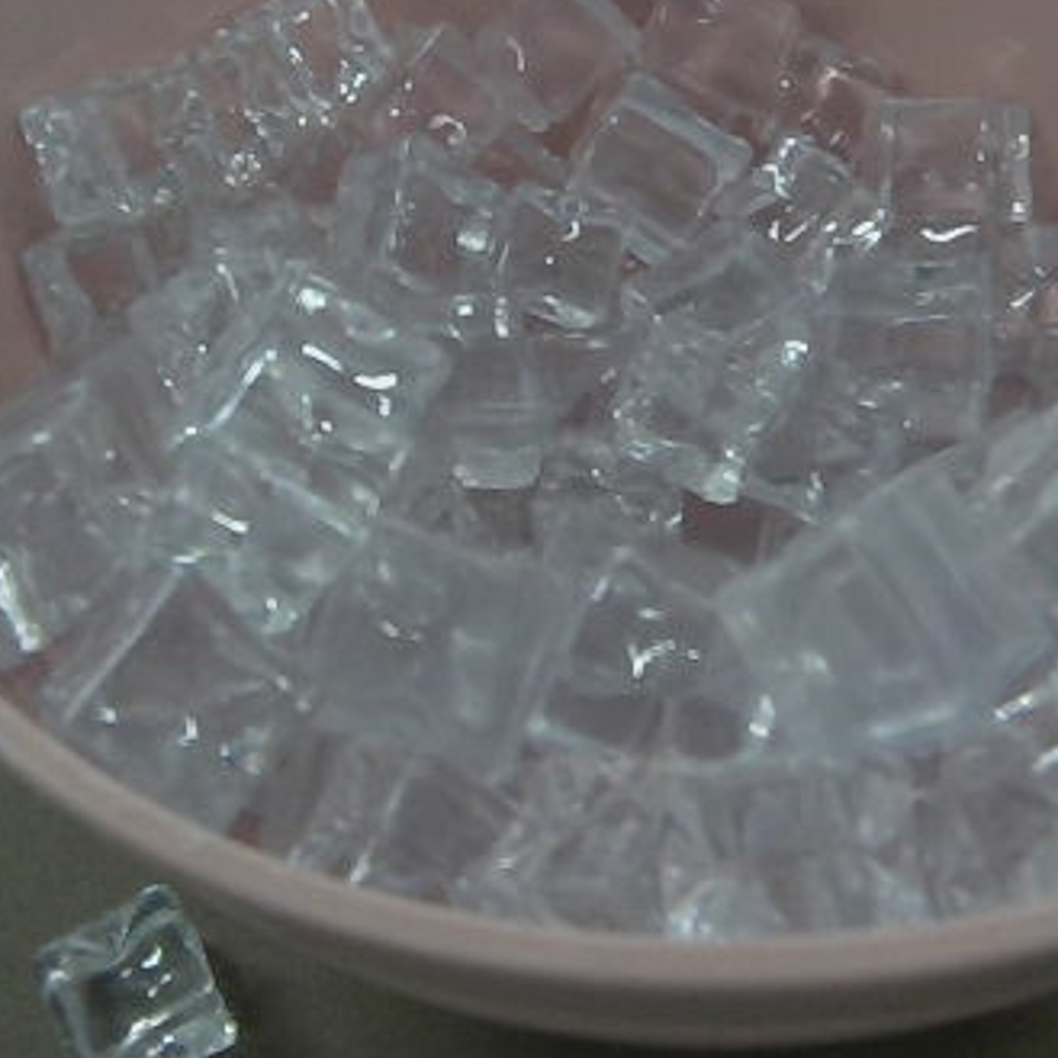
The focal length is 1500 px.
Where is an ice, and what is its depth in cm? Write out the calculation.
Pixel: (130, 988)
Edge pixels: (60, 1029), (207, 964)
Span in pixels = √((207 - 60)² + (1029 - 964)²) = 161 px
True span ≈ 2.0 cm
Distance from the camera = focal length · true span / span in pixels = 1500 · 2.0 / 161 = 18.6 cm
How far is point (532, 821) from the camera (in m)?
0.146
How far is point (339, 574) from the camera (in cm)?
15.8
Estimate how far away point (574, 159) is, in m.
0.239
